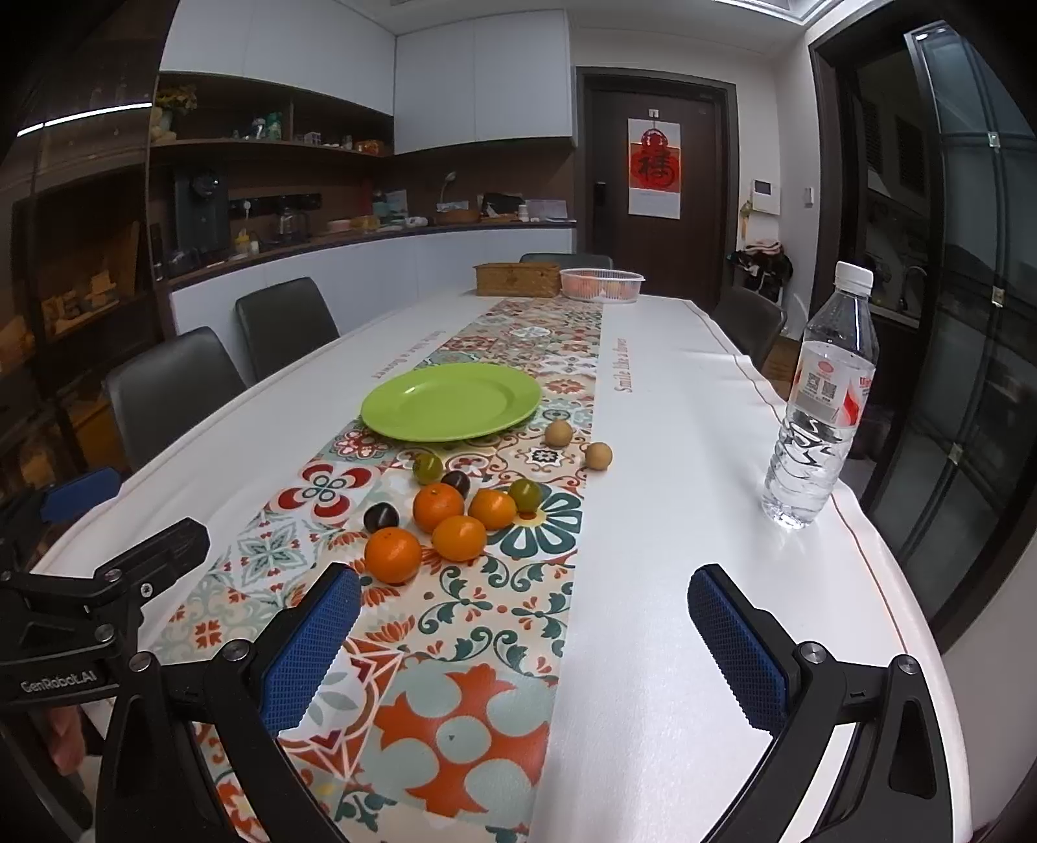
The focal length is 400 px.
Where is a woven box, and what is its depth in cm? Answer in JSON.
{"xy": [494, 279], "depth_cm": 116.4}
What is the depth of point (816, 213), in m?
1.313
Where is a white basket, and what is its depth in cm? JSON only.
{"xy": [584, 285], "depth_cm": 109.8}
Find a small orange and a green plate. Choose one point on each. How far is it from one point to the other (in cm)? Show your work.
Small orange: pixel (459, 539), depth ≈ 26.6 cm
Green plate: pixel (448, 402), depth ≈ 49.4 cm
Gap in the image plane ≈ 13.0 cm
Depth gap = 49.4 - 26.6 = 22.8 cm
Total distance = sqrt(gap in the image plane^2 + depth gap^2) = sqrt(13.0^2 + 22.8^2) = 26.2 cm
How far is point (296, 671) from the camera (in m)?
0.067
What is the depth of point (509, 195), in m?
2.029
